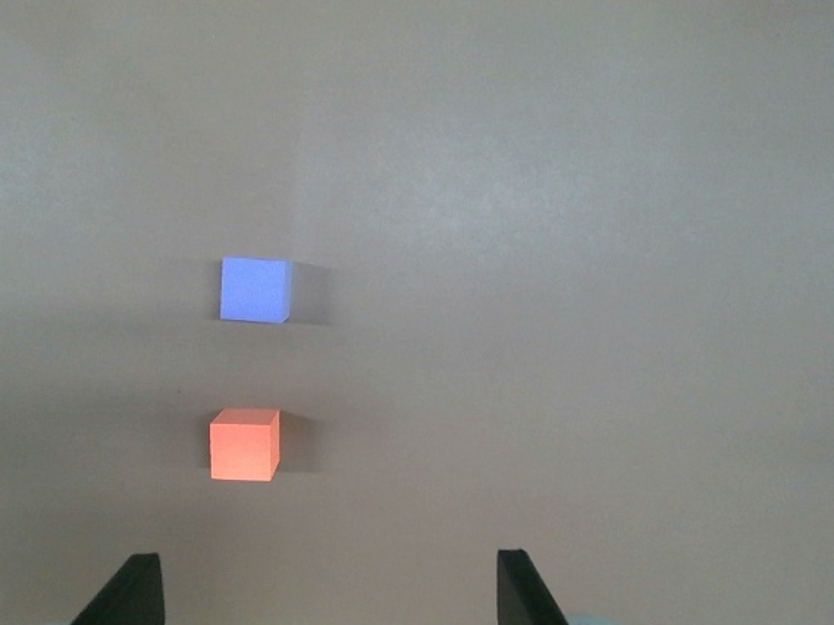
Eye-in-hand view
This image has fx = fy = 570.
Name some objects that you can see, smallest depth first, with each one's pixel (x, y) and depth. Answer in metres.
blue cube: [253, 289], 0.554 m
orange cube: [244, 443], 0.582 m

